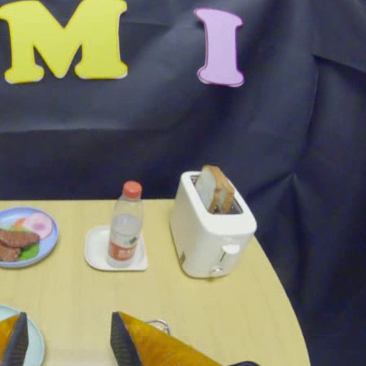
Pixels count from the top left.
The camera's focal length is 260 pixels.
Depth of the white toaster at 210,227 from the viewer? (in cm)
48.9
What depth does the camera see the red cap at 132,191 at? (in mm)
440
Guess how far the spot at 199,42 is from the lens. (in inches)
27.2
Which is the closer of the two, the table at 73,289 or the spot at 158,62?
table at 73,289
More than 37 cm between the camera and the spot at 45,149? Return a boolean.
true
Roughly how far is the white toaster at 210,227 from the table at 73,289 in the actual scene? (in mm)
309
